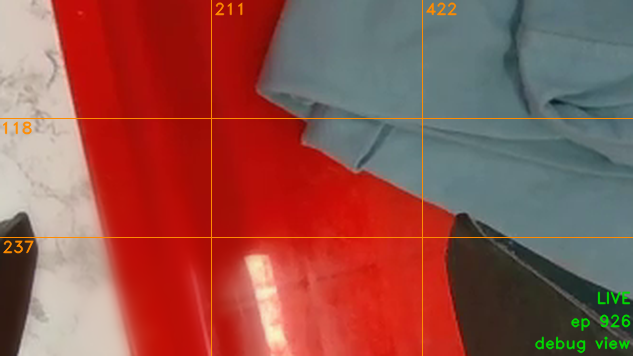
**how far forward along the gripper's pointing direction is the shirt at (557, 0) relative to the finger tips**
Approximately 131mm

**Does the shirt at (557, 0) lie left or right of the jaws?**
Right

